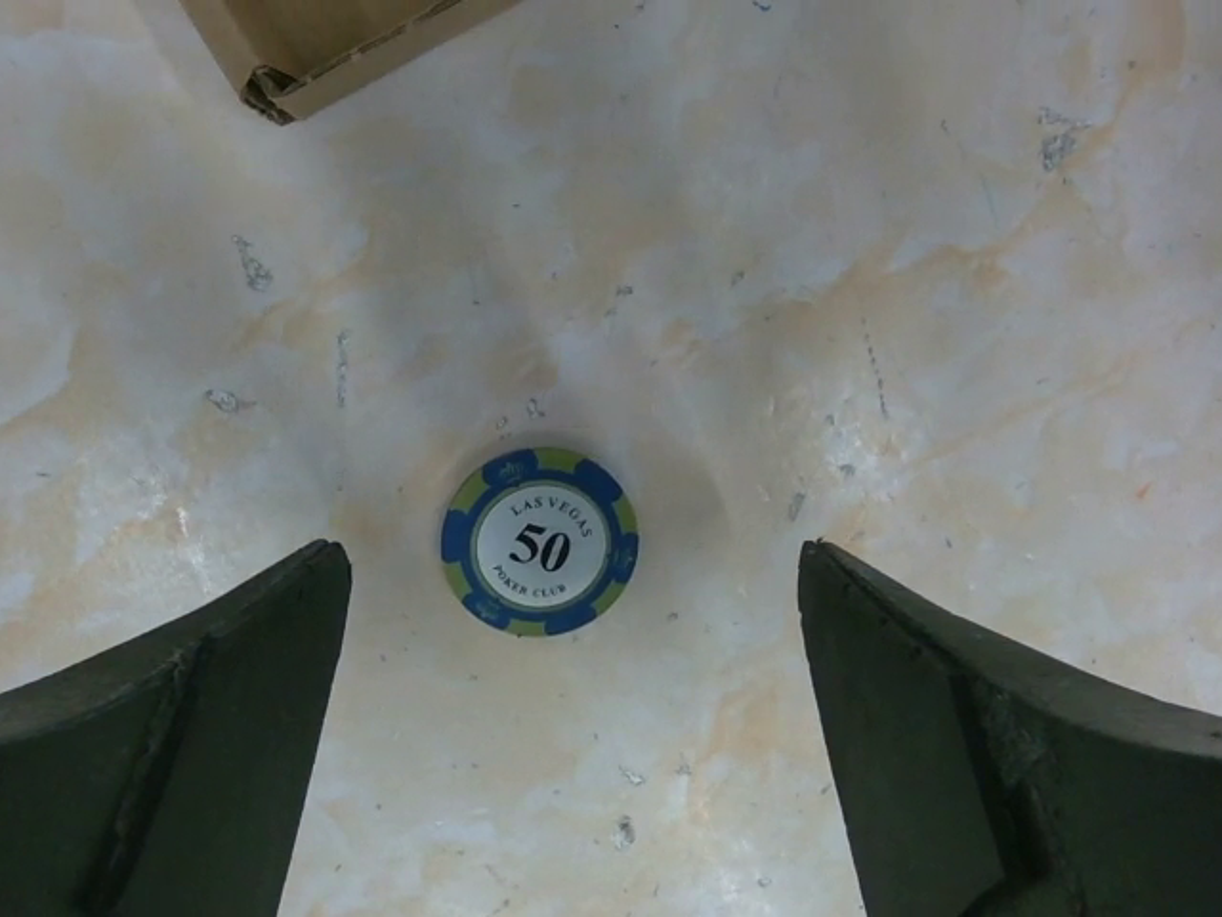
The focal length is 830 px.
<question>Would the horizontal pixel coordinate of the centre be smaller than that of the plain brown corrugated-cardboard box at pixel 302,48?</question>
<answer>no</answer>
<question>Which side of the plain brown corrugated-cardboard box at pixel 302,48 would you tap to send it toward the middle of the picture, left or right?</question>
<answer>left</answer>
